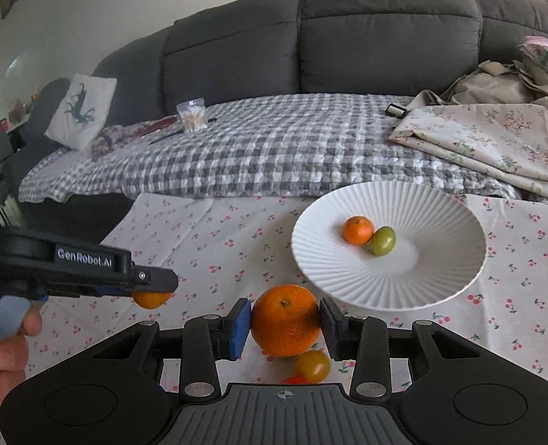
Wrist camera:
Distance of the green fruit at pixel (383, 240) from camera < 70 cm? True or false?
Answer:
True
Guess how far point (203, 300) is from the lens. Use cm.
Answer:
32.5 cm
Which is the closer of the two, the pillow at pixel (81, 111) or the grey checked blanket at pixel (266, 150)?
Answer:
The grey checked blanket
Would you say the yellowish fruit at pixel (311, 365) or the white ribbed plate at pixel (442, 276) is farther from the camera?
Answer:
The white ribbed plate
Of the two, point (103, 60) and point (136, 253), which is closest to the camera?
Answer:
Point (136, 253)
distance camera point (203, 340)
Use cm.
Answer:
7.9 cm
